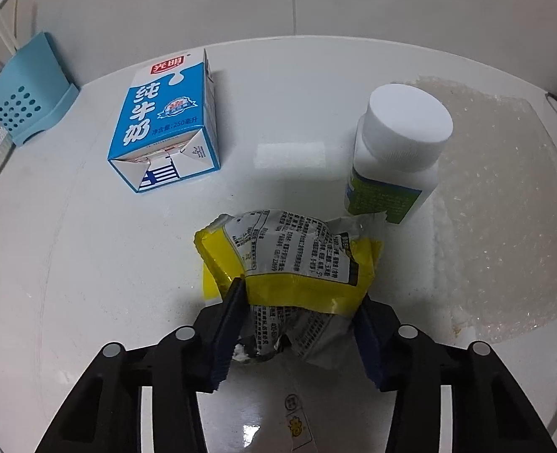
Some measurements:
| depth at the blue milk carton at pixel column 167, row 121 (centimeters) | 13.1 |
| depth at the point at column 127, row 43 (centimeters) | 22.4 |
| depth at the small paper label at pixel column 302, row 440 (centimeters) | 9.5 |
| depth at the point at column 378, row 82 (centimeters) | 19.1 |
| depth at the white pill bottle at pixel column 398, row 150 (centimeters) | 8.5 |
